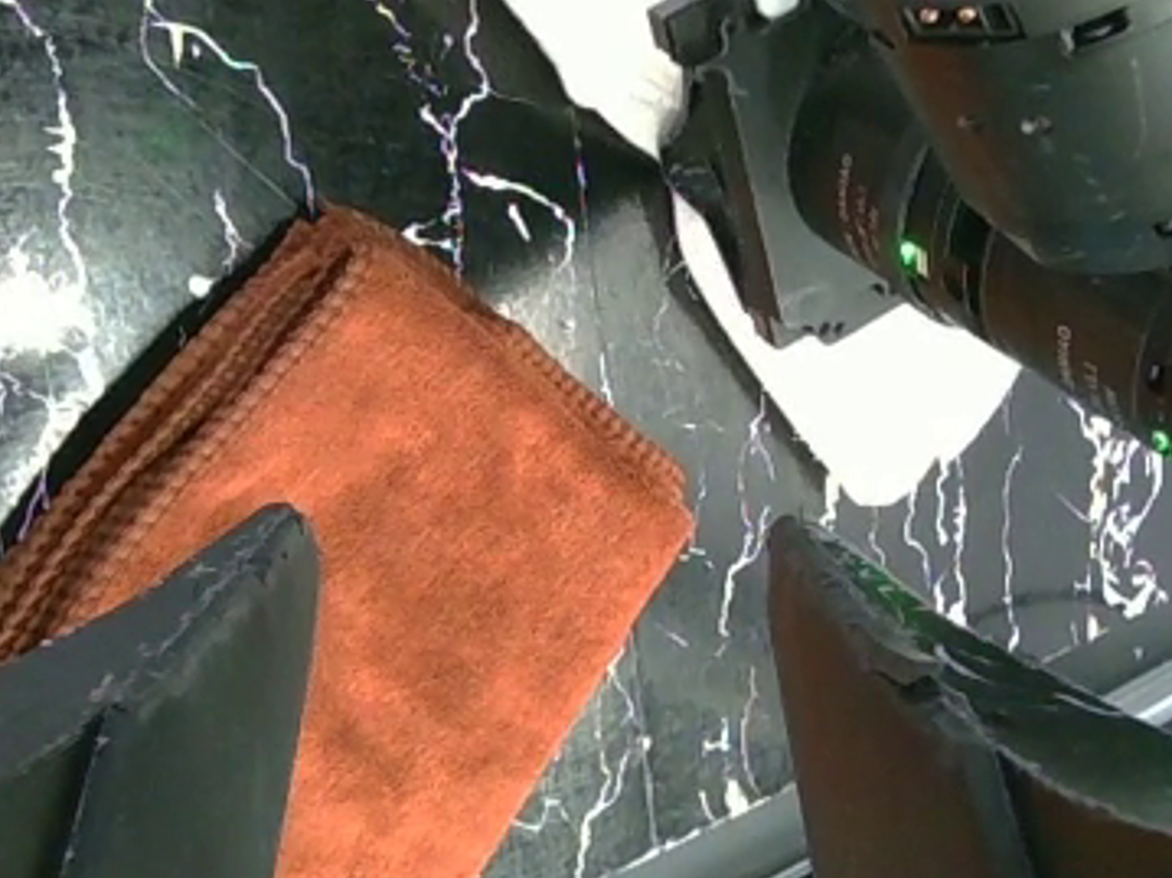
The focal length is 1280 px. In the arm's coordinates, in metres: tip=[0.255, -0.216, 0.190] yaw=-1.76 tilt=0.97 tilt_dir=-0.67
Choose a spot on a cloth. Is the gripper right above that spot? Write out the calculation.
Cloth: pixel (501, 527)
Where the gripper would land: (154, 433)
Offset right in the picture ~ 0.088 m
Offset up in the picture ~ -0.027 m
Picture right, in the arm's axes = (cos(yaw), sin(yaw)) = (cos(-1.76), sin(-1.76)) = (-0.188, -0.982)
Picture up, in the arm's axes = (-sin(yaw), cos(yaw)) = (0.982, -0.188)
Move = offset right * picture right + offset up * picture up = 0.088 * (-0.188, -0.982) + (-0.027) * (0.982, -0.188) = (-0.043, -0.081) m
New position = tip + move = (0.255, -0.216) + (-0.043, -0.081) = (0.212, -0.297) m
Length of the move = sqrt((-0.043)**2 + (-0.081)**2) = 0.092 m
Lined up (within 0.02 m)? 0.092 >= 0.02, so no
